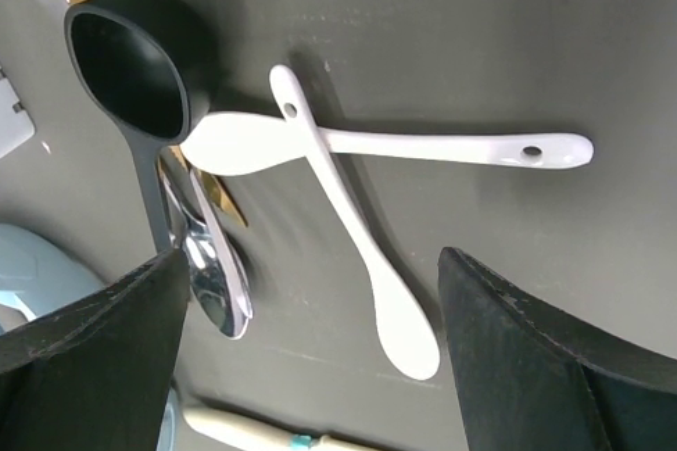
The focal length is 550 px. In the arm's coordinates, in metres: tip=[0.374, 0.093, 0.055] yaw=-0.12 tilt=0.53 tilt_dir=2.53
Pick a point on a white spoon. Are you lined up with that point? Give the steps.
White spoon: at (407, 336)
Spot straight below the gripper: (370, 182)
Gap right in the image ≈ 0.020 m
Gap up in the image ≈ -0.060 m
Image right, in the arm's axes = (cos(yaw), sin(yaw)) = (cos(-0.12), sin(-0.12)) = (0.993, -0.120)
Image up, in the arm's axes = (-sin(yaw), cos(yaw)) = (0.120, 0.993)
Move = gap right × image right + gap up × image up = 0.020 × (0.993, -0.120) + (-0.060) × (0.120, 0.993) = (0.013, -0.062) m
Target = tip + move = (0.374, 0.093) + (0.013, -0.062) = (0.387, 0.031) m
Length of the move = √(0.013² + (-0.062)²) = 0.063 m
Lined up (within 0.02 m)? 0.063 ≥ 0.02, so no
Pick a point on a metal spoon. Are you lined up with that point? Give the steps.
Metal spoon: at (219, 283)
Spot straight below the gripper: (370, 182)
Gap right in the image ≈ -0.061 m
Gap up in the image ≈ -0.066 m
Image right, in the arm's axes = (cos(yaw), sin(yaw)) = (cos(-0.12), sin(-0.12)) = (0.993, -0.120)
Image up, in the arm's axes = (-sin(yaw), cos(yaw)) = (0.120, 0.993)
Move = gap right × image right + gap up × image up = -0.061 × (0.993, -0.120) + (-0.066) × (0.120, 0.993) = (-0.068, -0.058) m
Target = tip + move = (0.374, 0.093) + (-0.068, -0.058) = (0.306, 0.035) m
Length of the move = √((-0.068)² + (-0.058)²) = 0.089 m
Lined up (within 0.02 m)? 0.089 ≥ 0.02, so no
